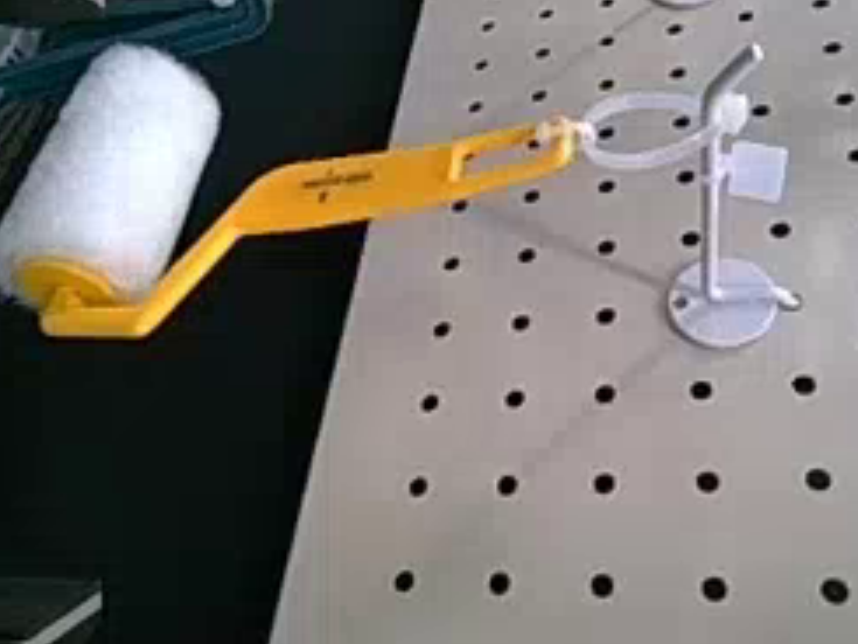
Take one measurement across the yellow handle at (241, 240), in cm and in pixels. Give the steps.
Actual size ≈ 14.2 cm
Edges: (43, 313), (566, 122)
Apparent size = sqrt((566 - 43)^2 + (313 - 122)^2) = 557 px
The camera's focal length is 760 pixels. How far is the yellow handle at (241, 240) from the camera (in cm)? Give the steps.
Distance from the camera = focal length * actual size / apparent size = 760 * 14.2 / 557 = 19.4 cm
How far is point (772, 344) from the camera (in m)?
0.228
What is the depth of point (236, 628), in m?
0.244
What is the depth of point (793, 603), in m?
0.187
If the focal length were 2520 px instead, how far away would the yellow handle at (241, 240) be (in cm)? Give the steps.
Distance from the camera = focal length * actual size / apparent size = 2520 * 14.2 / 557 = 64.2 cm
